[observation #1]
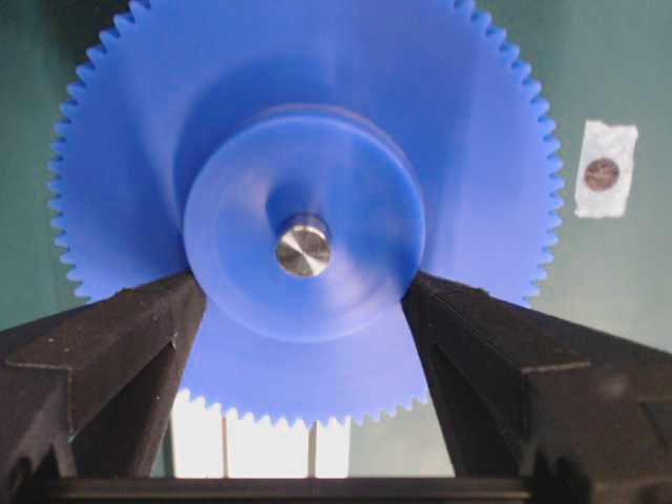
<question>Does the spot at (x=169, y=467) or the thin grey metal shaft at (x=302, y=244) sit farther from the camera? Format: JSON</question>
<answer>{"value": "spot at (x=169, y=467)"}</answer>
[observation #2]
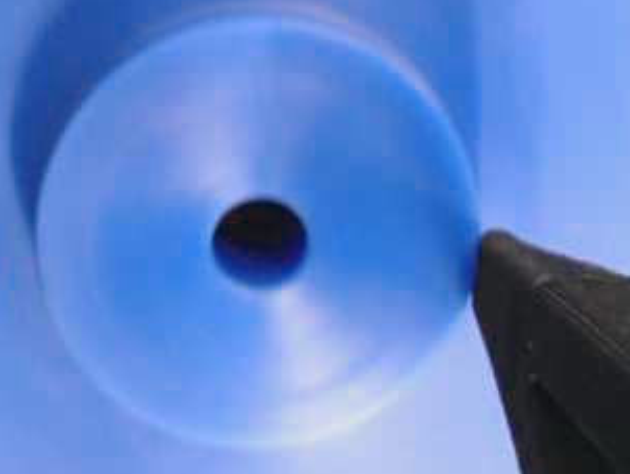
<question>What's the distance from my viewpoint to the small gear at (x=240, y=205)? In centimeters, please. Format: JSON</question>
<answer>{"value_cm": 17.5}</answer>
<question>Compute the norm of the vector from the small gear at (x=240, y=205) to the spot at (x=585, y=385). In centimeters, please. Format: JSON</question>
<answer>{"value_cm": 6.2}</answer>
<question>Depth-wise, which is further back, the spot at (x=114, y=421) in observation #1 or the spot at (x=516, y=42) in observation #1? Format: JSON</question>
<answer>{"value": "spot at (x=516, y=42) in observation #1"}</answer>
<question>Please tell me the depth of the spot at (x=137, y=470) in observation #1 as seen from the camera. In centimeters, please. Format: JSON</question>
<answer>{"value_cm": 12.6}</answer>
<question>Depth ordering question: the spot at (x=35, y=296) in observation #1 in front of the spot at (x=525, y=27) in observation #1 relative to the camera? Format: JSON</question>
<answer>{"value": false}</answer>
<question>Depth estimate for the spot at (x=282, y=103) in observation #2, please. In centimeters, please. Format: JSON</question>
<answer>{"value_cm": 16.5}</answer>
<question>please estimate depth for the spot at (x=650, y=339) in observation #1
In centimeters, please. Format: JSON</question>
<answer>{"value_cm": 22.5}</answer>
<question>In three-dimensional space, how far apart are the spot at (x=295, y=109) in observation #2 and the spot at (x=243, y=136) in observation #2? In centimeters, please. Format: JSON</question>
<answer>{"value_cm": 0.7}</answer>
